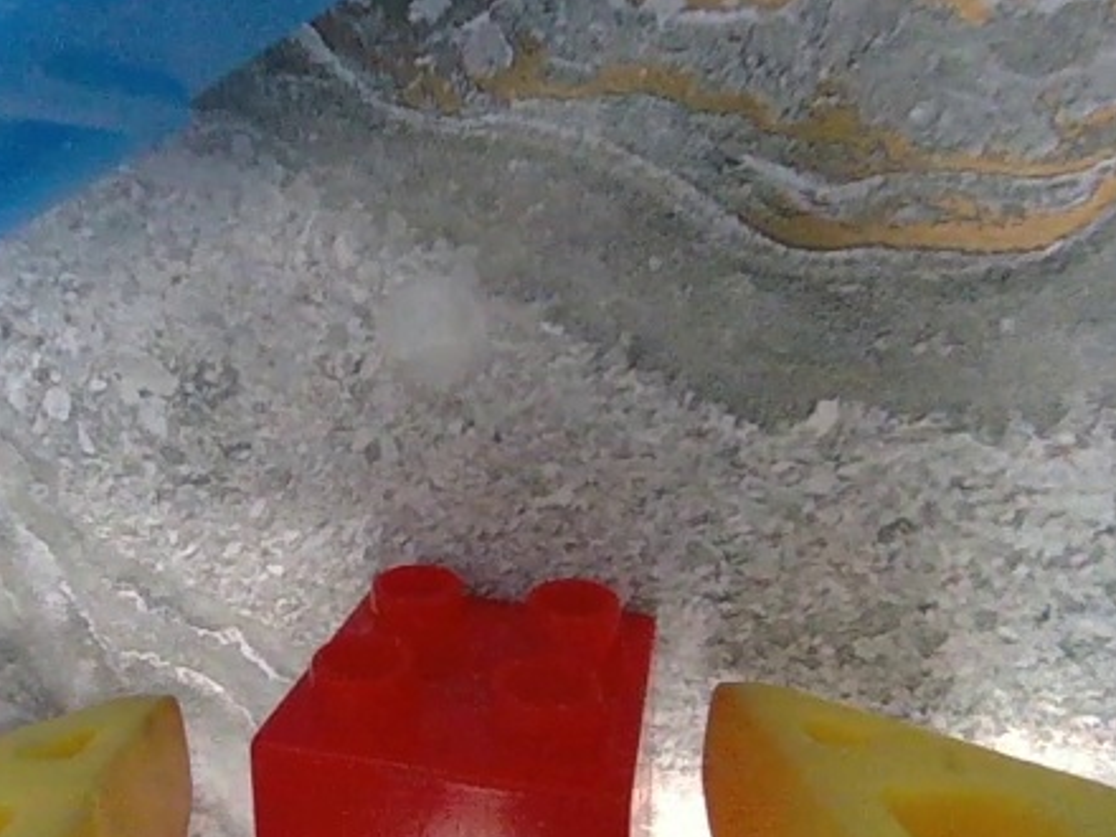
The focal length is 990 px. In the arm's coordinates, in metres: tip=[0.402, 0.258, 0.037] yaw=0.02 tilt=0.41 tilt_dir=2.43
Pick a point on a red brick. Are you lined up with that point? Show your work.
Red brick: pixel (460, 823)
Spot straight below the gripper: (448, 739)
Error right in the picture ≈ 0.006 m
Error up in the picture ≈ 0.001 m
Picture right, in the arm's axes = (cos(yaw), sin(yaw)) = (cos(0.02), sin(0.02)) = (1.000, 0.020)
Picture up, in the arm's axes = (-sin(yaw), cos(yaw)) = (-0.020, 1.000)
Move = error right × picture right + error up × picture up = 0.006 × (1.000, 0.020) + 0.001 × (-0.020, 1.000) = (0.006, 0.001) m
Goal = tip + move = (0.402, 0.258) + (0.006, 0.001) = (0.408, 0.259) m
Distance to move = √(0.006² + 0.001²) = 0.006 m
Lined up (within 0.02 m)? 0.006 < 0.02, so yes
